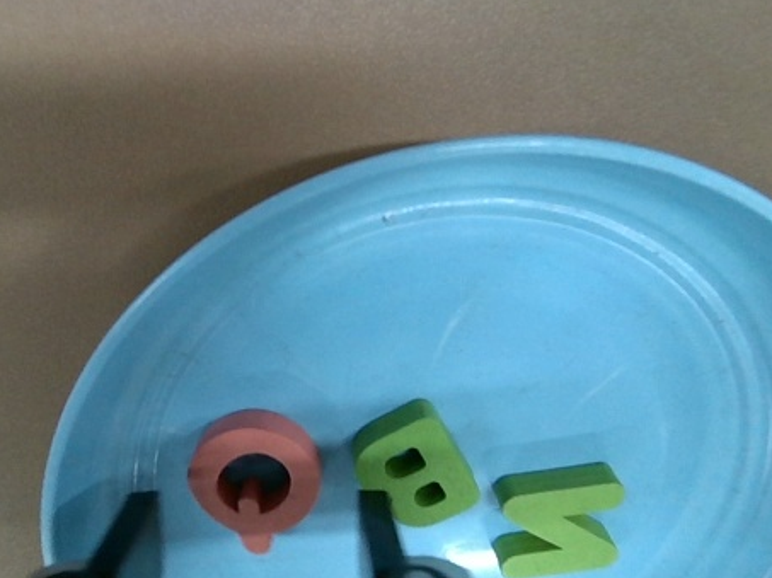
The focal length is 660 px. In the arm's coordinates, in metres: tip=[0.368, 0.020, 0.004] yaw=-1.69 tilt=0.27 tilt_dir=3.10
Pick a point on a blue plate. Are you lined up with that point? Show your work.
Blue plate: at (590, 300)
Spot straight below the gripper: (257, 520)
Offset right in the picture ≈ 0.079 m
Offset up in the picture ≈ 0.056 m
Picture right, in the arm's axes = (cos(yaw), sin(yaw)) = (cos(-1.69), sin(-1.69)) = (-0.119, -0.993)
Picture up, in the arm's axes = (-sin(yaw), cos(yaw)) = (0.993, -0.119)
Move = offset right × picture right + offset up × picture up = 0.079 × (-0.119, -0.993) + 0.056 × (0.993, -0.119) = (0.046, -0.085) m
Goal = tip + move = (0.368, 0.020) + (0.046, -0.085) = (0.414, -0.065) m
Length of the move = √(0.046² + (-0.085)²) = 0.097 m
Lined up (within 0.02 m)? 0.097 ≥ 0.02, so no
